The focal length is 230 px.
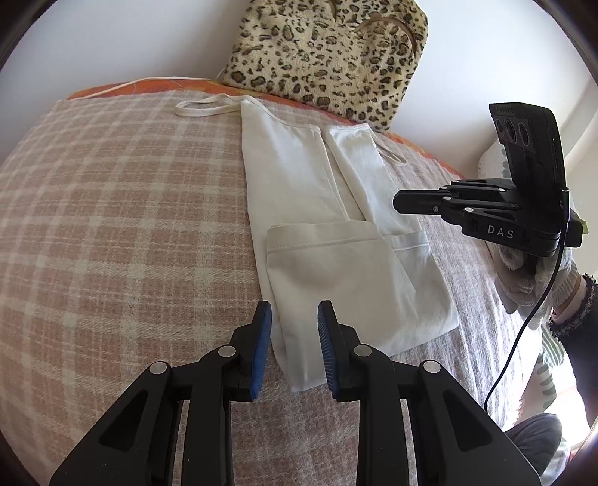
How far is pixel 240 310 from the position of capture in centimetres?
14.0

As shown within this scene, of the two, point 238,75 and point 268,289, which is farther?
point 238,75

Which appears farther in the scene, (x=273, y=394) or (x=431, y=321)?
(x=431, y=321)

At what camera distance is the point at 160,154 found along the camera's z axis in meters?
0.19

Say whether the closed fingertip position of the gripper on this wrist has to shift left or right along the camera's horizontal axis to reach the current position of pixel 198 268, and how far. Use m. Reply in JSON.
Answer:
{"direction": "left", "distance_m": 0.065}

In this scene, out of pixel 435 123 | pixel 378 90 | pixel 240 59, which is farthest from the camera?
pixel 435 123

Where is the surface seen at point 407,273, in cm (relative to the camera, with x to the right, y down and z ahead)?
(10.9, 2.4, 20.2)

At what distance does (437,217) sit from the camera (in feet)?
1.02

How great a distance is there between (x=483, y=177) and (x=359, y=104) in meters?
0.61

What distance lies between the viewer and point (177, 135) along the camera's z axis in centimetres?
20.8

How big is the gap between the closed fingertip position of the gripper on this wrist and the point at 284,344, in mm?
25

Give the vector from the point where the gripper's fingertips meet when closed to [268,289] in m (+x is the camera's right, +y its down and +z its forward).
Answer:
(-0.017, -0.007, 0.018)

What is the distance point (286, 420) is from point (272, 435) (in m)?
0.01

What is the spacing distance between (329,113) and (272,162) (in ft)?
0.87

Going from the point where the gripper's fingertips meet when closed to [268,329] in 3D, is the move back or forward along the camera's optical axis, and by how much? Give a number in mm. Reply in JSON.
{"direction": "back", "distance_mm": 30}

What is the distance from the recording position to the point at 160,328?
4.54 inches

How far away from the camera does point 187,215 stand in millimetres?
163

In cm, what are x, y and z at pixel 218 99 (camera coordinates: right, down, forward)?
(-11.2, -21.8, 27.2)

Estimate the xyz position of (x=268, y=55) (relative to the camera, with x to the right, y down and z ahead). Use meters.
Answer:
(-0.048, -0.342, 0.299)

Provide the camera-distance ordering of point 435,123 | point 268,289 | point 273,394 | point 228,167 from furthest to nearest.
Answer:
point 435,123 > point 228,167 > point 268,289 > point 273,394

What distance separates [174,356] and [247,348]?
0.07 metres

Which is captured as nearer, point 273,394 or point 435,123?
point 273,394

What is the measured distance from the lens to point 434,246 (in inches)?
10.30

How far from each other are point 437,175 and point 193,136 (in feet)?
1.60

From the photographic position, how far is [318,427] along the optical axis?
0.370ft

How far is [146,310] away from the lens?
11.7cm

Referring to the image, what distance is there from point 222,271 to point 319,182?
0.426 feet
